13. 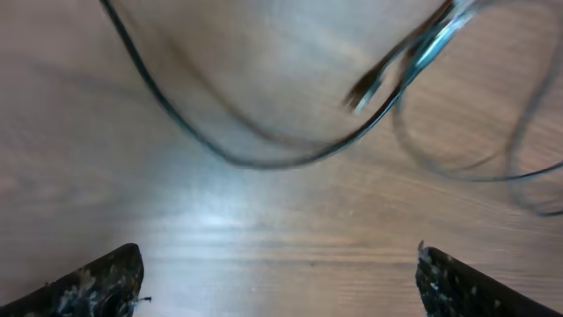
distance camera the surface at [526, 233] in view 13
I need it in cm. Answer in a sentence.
It's about 30.8 cm away.
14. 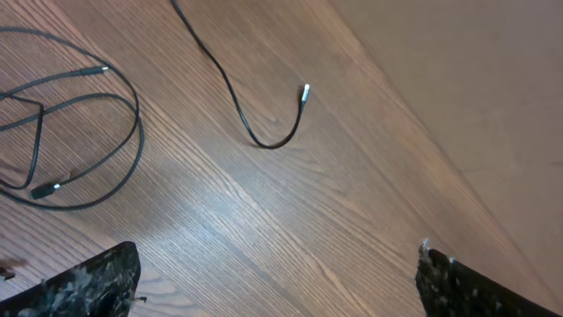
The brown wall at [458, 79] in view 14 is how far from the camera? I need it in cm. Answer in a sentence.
It's about 50.7 cm away.
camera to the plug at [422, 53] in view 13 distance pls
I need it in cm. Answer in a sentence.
It's roughly 20.8 cm from the lens.
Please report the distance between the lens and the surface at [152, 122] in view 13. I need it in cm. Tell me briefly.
About 20.6 cm.
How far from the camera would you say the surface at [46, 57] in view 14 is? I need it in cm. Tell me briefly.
Estimated at 34.6 cm.
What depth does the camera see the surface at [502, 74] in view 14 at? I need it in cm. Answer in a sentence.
That's 45.5 cm.
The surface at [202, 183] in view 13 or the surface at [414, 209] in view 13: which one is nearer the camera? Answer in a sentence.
It looks like the surface at [202, 183] in view 13 is nearer.
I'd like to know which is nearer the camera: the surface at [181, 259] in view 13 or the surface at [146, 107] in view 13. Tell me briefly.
Looks like the surface at [146, 107] in view 13.
